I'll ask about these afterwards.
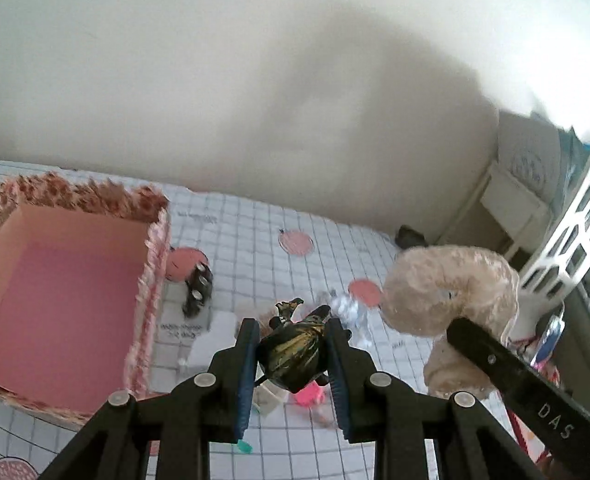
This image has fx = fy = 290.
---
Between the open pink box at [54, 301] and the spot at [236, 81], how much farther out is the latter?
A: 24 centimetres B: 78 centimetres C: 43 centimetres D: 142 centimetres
A: 24 centimetres
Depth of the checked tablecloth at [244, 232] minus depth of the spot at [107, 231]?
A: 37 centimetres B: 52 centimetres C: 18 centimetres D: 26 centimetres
C: 18 centimetres
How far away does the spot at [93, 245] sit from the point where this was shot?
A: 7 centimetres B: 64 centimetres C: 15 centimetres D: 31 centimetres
D: 31 centimetres
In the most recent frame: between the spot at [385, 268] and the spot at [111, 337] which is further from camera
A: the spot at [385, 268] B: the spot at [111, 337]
A: the spot at [385, 268]
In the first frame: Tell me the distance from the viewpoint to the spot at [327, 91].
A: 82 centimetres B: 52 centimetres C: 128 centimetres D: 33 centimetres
B: 52 centimetres
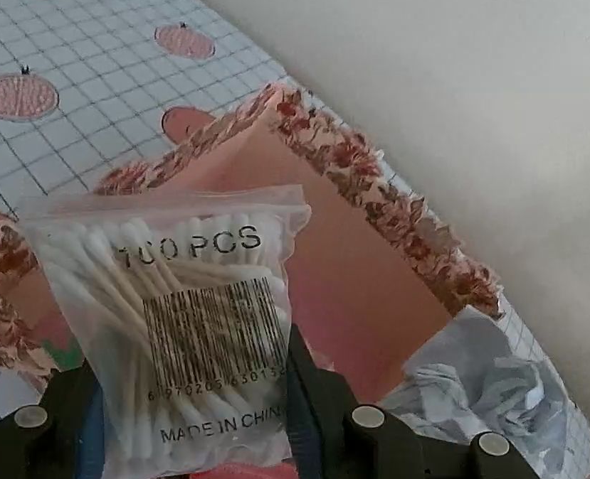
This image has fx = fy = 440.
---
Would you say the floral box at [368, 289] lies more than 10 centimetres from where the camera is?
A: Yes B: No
A: Yes
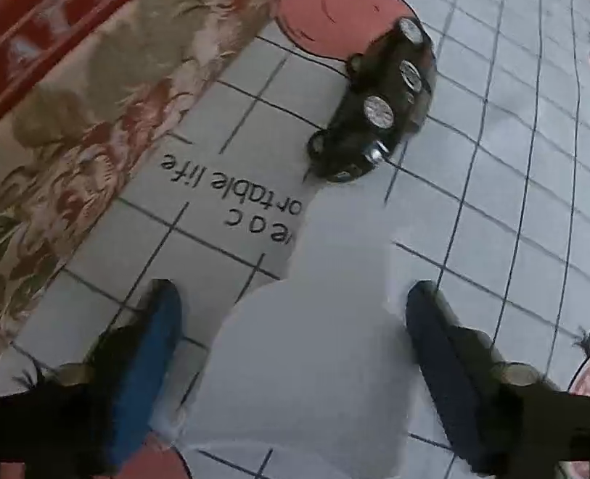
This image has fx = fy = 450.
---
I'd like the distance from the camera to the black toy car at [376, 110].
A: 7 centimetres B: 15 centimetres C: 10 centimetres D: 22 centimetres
B: 15 centimetres
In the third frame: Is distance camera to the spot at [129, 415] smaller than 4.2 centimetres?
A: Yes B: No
B: No
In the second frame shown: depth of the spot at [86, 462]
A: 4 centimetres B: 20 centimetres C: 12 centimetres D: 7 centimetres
D: 7 centimetres
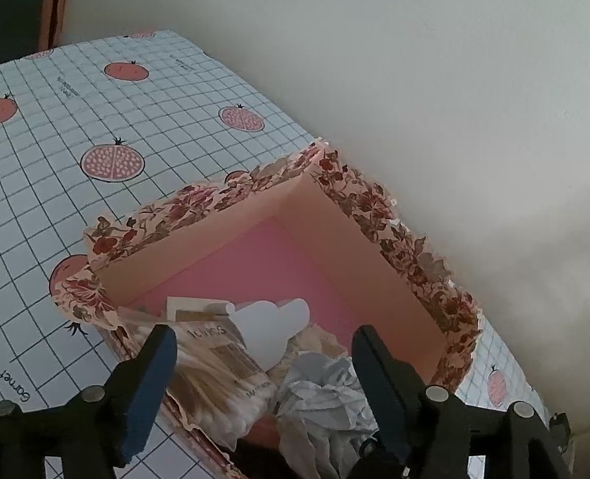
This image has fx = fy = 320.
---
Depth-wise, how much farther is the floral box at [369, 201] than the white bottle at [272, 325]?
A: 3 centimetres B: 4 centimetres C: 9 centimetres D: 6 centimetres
B: 4 centimetres
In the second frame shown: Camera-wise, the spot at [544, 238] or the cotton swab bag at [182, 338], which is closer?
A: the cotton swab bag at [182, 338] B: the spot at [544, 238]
A: the cotton swab bag at [182, 338]
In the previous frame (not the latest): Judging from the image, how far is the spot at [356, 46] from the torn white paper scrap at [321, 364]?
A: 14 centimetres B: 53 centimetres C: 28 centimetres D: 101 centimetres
A: 14 centimetres
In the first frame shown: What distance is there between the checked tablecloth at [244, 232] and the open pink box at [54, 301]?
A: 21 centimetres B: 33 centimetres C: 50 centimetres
B: 33 centimetres
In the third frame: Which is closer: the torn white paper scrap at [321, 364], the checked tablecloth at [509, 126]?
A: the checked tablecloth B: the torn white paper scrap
B: the torn white paper scrap
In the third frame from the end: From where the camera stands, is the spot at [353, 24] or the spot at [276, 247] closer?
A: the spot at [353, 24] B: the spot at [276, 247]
B: the spot at [276, 247]
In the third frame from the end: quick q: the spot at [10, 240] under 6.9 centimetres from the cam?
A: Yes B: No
B: No
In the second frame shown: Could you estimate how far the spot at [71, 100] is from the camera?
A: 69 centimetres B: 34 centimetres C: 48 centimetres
B: 34 centimetres
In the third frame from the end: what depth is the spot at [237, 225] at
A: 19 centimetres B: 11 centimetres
B: 11 centimetres
